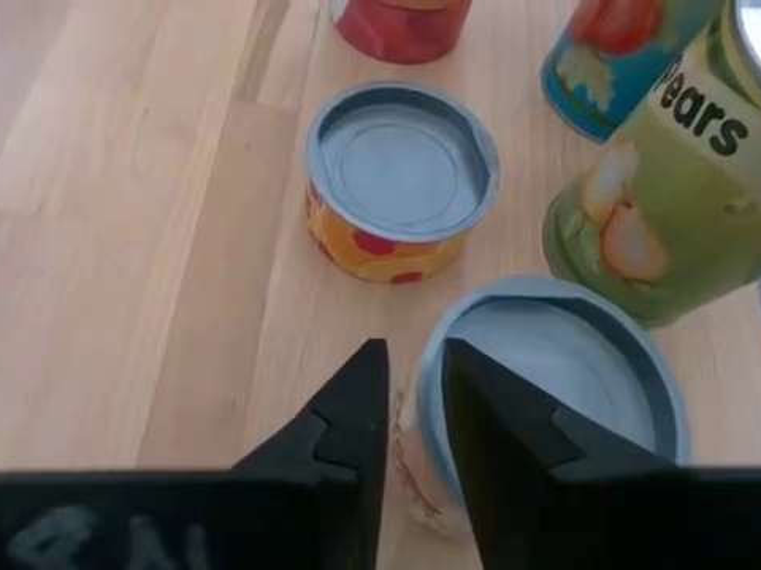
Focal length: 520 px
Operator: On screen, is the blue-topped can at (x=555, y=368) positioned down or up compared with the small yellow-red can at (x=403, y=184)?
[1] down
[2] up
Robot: 1
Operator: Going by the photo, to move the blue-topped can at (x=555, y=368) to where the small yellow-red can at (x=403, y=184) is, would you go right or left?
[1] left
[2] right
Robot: 1
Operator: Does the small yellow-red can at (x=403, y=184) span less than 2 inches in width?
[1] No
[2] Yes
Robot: 1
